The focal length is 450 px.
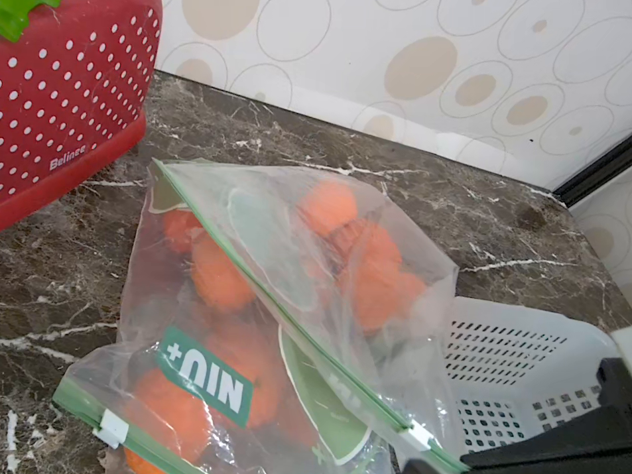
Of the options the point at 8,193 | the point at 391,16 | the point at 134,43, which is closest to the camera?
the point at 8,193

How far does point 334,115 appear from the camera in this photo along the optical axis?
78.2 centimetres

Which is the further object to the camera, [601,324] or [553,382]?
[601,324]

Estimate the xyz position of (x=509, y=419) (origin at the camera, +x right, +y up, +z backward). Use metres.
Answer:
(0.195, -0.185, -0.563)

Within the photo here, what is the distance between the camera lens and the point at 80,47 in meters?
0.29

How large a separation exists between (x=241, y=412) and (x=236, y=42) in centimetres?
53.3

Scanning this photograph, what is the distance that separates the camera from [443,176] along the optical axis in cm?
81.7

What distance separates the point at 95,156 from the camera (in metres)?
0.41

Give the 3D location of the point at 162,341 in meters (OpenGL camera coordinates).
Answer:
(-0.079, -0.051, -0.219)

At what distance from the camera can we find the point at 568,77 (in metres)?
0.84

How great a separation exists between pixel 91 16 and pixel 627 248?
968 mm

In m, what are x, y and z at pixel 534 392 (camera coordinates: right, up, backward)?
(0.222, -0.157, -0.574)

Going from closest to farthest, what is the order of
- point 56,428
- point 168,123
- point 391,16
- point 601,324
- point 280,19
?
point 56,428 < point 168,123 < point 280,19 < point 391,16 < point 601,324

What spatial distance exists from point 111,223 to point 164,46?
1.005ft

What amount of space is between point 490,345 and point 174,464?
0.38 meters

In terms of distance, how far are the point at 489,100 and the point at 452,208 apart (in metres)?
0.20

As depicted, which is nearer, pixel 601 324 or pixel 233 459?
pixel 233 459

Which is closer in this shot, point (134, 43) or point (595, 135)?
point (134, 43)

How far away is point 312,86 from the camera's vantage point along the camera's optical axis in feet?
2.40

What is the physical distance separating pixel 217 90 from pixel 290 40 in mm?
124

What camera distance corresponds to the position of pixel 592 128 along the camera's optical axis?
3.078 ft

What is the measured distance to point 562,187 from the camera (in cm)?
104.0

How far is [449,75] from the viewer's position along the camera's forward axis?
2.586ft
